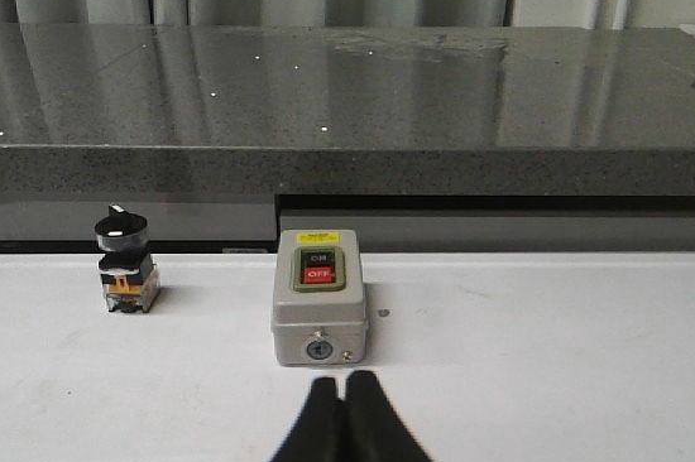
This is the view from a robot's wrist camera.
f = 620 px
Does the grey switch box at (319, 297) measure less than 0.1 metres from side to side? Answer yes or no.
yes
